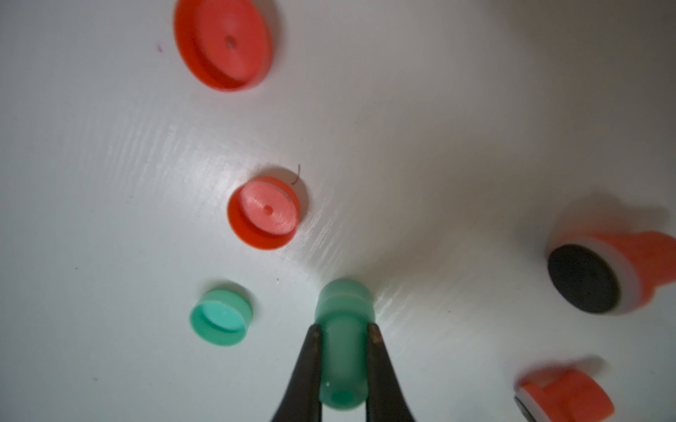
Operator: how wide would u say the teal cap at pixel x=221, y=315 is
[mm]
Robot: 25
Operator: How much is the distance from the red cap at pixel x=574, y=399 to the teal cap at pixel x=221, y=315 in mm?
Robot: 171
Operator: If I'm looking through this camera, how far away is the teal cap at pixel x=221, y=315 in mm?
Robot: 113
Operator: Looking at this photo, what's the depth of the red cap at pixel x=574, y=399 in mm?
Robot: 112
